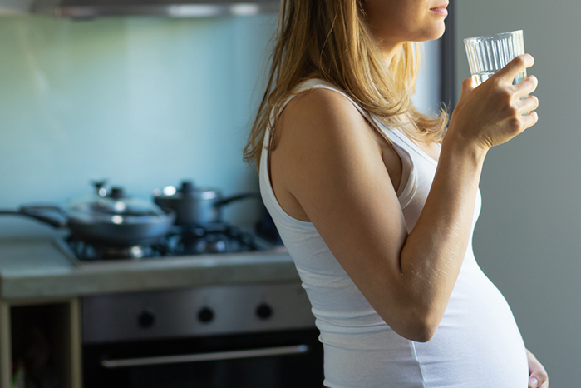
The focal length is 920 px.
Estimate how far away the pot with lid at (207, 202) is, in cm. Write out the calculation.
Endpoints: (153, 200), (260, 195)
Physical span ≈ 32.6 cm
Span in the image = √((260 - 153)² + (200 - 195)²) = 107 px
Distance = focal length · physical span / span in the image = 920 · 32.6 / 107 = 280.3 cm
